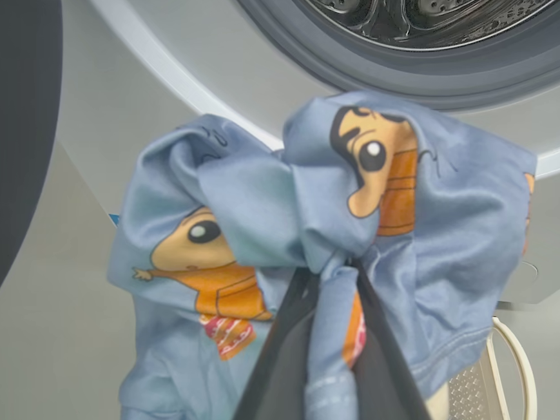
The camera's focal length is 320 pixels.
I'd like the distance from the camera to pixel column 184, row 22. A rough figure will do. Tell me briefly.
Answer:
Seen from the camera, pixel column 184, row 22 lies at a depth of 8in.
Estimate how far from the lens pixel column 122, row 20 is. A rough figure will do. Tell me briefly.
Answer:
The camera is separated from pixel column 122, row 20 by 7in.
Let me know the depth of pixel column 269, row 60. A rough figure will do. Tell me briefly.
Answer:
Pixel column 269, row 60 sits 8in from the camera.
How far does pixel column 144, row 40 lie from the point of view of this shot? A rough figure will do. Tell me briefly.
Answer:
From the viewpoint of this photo, pixel column 144, row 40 is 8in away.
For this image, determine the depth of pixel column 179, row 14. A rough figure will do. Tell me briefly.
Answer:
In this image, the depth of pixel column 179, row 14 is roughly 7in.
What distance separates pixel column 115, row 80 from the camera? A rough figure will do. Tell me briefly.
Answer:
Measured from the camera, pixel column 115, row 80 is 8in away.
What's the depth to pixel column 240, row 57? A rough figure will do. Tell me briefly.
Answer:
Pixel column 240, row 57 lies at roughly 8in from the camera.
